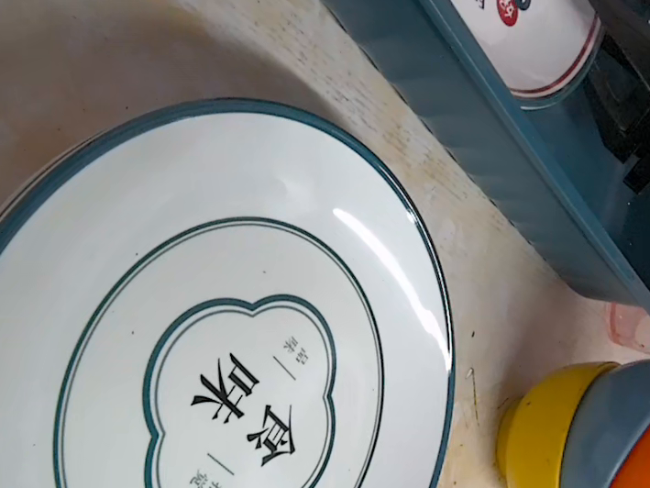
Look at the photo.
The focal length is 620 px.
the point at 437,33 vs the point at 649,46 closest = the point at 437,33
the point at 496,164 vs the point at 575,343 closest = the point at 496,164
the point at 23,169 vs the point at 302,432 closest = the point at 23,169
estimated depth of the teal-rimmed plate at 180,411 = 21.7 centimetres
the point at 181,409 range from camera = 21.7 centimetres
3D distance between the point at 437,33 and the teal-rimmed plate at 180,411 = 15.3 centimetres
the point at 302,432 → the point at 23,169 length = 13.1 centimetres
